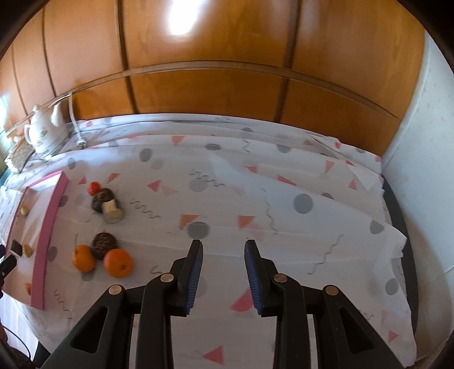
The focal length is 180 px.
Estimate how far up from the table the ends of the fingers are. 0.096 m
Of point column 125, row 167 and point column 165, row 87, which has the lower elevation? point column 125, row 167
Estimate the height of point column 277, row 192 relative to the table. 0.021 m
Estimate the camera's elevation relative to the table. 0.221 m
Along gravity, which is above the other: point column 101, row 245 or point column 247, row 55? point column 247, row 55
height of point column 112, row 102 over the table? 0.080 m
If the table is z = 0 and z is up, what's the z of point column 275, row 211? 0.000 m
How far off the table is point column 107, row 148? 0.026 m
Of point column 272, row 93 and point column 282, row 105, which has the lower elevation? point column 282, row 105
